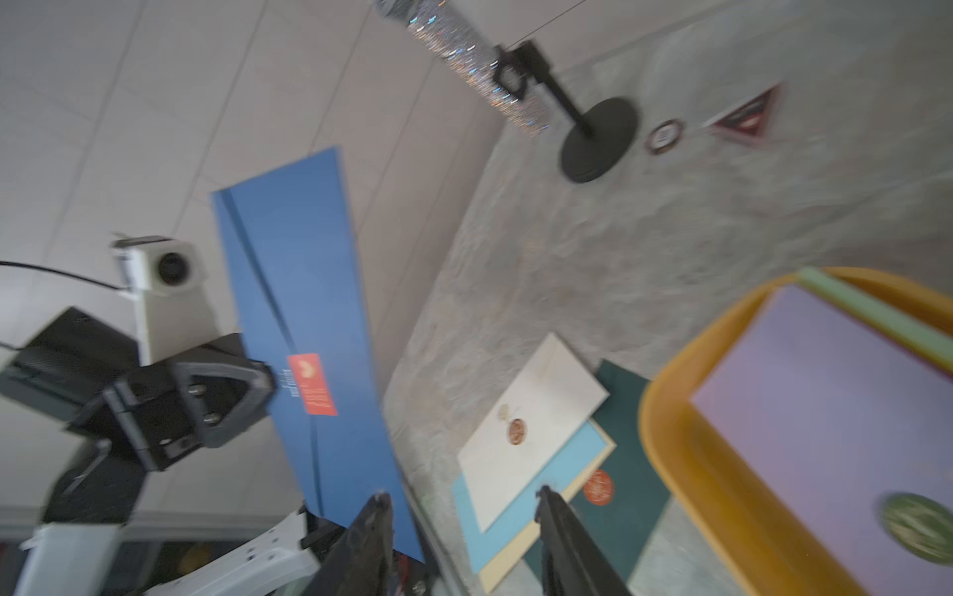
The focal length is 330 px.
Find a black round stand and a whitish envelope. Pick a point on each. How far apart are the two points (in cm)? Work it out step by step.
Black round stand: at (593, 152), depth ~ 46.9 cm
Whitish envelope: at (554, 394), depth ~ 40.5 cm
Gap across the image ~ 31.3 cm
Depth gap = 46.9 - 40.5 = 6.4 cm
Distance = sqrt(gap across the image**2 + depth gap**2) = sqrt(31.3**2 + 6.4**2) = 31.9 cm
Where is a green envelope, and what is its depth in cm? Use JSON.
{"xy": [620, 522], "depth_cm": 30.6}
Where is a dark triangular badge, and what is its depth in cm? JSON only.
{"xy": [742, 125], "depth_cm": 33.7}
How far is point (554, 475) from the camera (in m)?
0.370
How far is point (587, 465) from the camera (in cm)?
34.6
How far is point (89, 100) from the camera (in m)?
0.486
